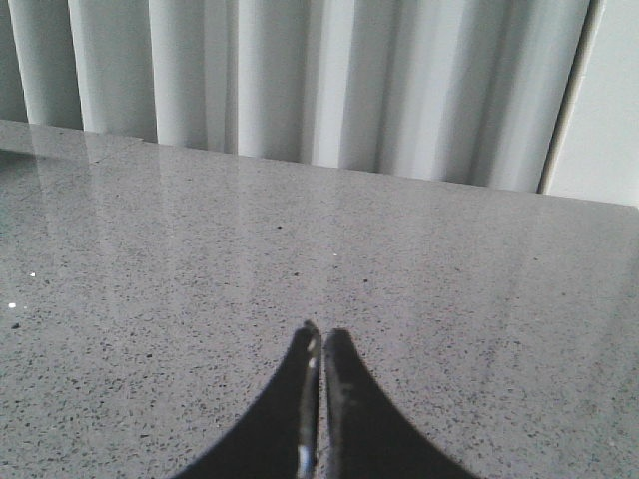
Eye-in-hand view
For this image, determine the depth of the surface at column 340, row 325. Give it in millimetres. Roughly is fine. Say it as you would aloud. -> three hundred fifty-seven millimetres
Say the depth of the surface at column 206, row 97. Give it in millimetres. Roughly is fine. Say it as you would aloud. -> six hundred ninety-nine millimetres
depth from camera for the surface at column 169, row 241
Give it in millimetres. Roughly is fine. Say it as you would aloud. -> four hundred forty-nine millimetres
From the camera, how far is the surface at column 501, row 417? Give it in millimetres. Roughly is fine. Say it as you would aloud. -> two hundred eighty-nine millimetres
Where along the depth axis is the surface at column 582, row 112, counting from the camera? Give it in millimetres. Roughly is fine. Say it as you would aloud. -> five hundred eighty-four millimetres
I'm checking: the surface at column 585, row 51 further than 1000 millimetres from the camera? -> no
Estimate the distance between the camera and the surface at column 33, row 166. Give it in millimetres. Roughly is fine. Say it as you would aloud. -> five hundred ninety millimetres
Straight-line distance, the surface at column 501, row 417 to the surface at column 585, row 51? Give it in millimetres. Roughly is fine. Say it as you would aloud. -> four hundred fifty-nine millimetres
